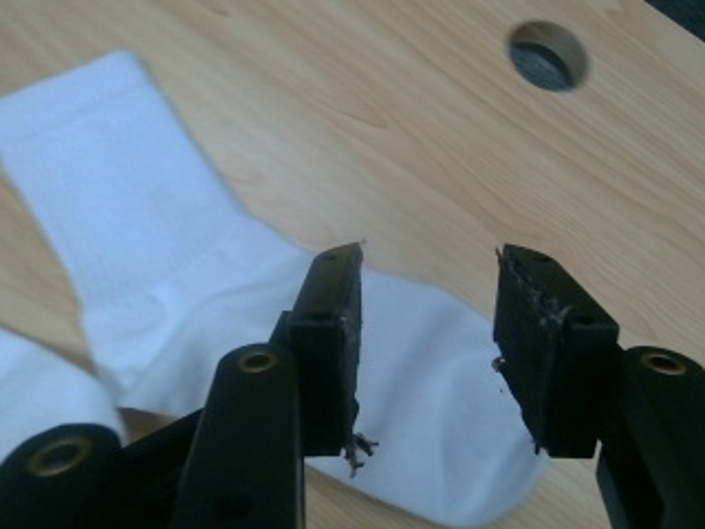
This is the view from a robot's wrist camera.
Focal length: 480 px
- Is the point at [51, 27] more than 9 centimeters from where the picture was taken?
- Yes.
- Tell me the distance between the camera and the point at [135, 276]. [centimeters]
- 20 centimeters.
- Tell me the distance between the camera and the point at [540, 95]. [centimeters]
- 25 centimeters.
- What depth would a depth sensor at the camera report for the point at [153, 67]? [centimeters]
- 23 centimeters.
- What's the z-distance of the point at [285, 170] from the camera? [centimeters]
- 22 centimeters.
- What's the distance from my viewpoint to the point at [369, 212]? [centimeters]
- 22 centimeters.
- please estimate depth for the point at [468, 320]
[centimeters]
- 21 centimeters.
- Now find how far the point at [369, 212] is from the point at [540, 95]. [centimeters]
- 12 centimeters.
